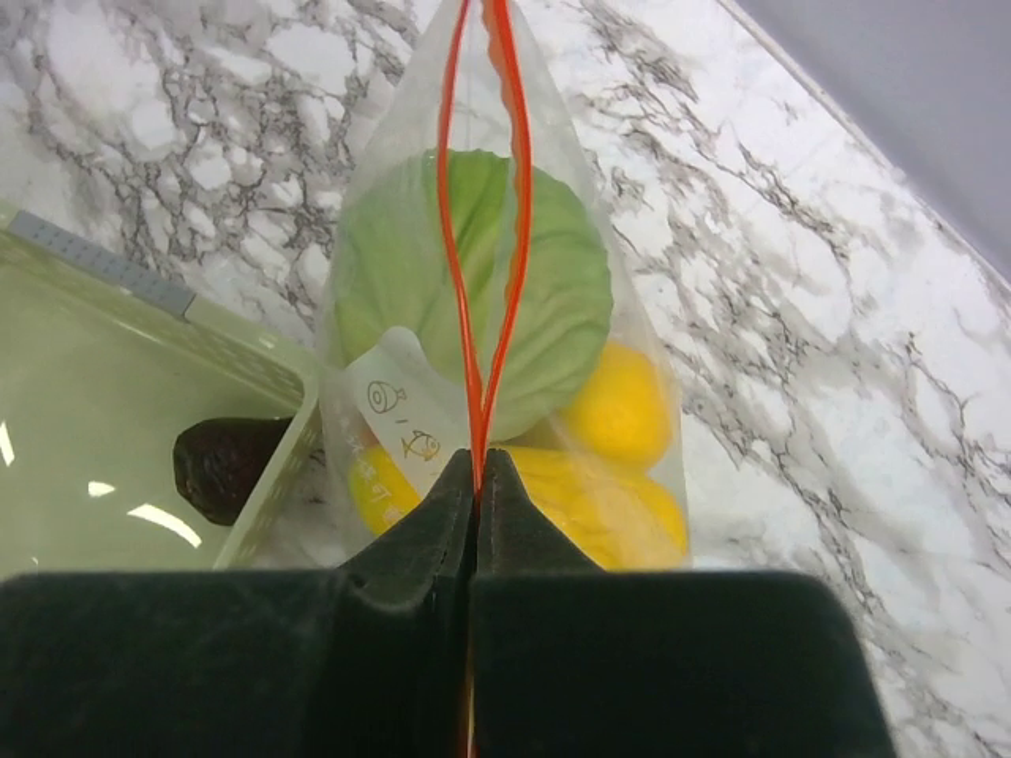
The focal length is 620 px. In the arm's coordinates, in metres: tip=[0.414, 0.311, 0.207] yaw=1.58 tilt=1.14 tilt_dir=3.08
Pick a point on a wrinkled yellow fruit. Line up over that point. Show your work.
Wrinkled yellow fruit: pixel (620, 419)
Going straight down, the gripper lands at: (447, 511)
Error right in the picture ≈ 0.056 m
Error up in the picture ≈ 0.025 m
Picture right, in the arm's axes = (cos(yaw), sin(yaw)) = (cos(1.58), sin(1.58)) = (-0.009, 1.000)
Picture up, in the arm's axes = (-sin(yaw), cos(yaw)) = (-1.000, -0.009)
Move = error right × picture right + error up × picture up = 0.056 × (-0.009, 1.000) + 0.025 × (-1.000, -0.009) = (-0.026, 0.056) m
New position = tip + move = (0.414, 0.311) + (-0.026, 0.056) = (0.388, 0.367) m
Length of the move = √((-0.026)² + 0.056²) = 0.062 m
Lined up before moving (within 0.02 m)? 0.062 ≥ 0.02, so no
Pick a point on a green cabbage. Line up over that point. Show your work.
Green cabbage: pixel (390, 275)
Going straight down, the gripper lands at: (447, 511)
Error right in the picture ≈ -0.025 m
Error up in the picture ≈ 0.062 m
Picture right, in the arm's axes = (cos(yaw), sin(yaw)) = (cos(1.58), sin(1.58)) = (-0.009, 1.000)
Picture up, in the arm's axes = (-sin(yaw), cos(yaw)) = (-1.000, -0.009)
Move = error right × picture right + error up × picture up = -0.025 × (-0.009, 1.000) + 0.062 × (-1.000, -0.009) = (-0.062, -0.026) m
New position = tip + move = (0.414, 0.311) + (-0.062, -0.026) = (0.352, 0.285) m
Length of the move = √((-0.062)² + (-0.026)²) = 0.067 m
Lined up before moving (within 0.02 m)? 0.067 ≥ 0.02, so no
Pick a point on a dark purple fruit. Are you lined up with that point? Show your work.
Dark purple fruit: pixel (223, 454)
Going straight down, the gripper lands at: (447, 511)
Error right in the picture ≈ -0.101 m
Error up in the picture ≈ 0.022 m
Picture right, in the arm's axes = (cos(yaw), sin(yaw)) = (cos(1.58), sin(1.58)) = (-0.009, 1.000)
Picture up, in the arm's axes = (-sin(yaw), cos(yaw)) = (-1.000, -0.009)
Move = error right × picture right + error up × picture up = -0.101 × (-0.009, 1.000) + 0.022 × (-1.000, -0.009) = (-0.021, -0.101) m
New position = tip + move = (0.414, 0.311) + (-0.021, -0.101) = (0.393, 0.210) m
Length of the move = √((-0.021)² + (-0.101)²) = 0.103 m
Lined up (within 0.02 m)? 0.103 ≥ 0.02, so no
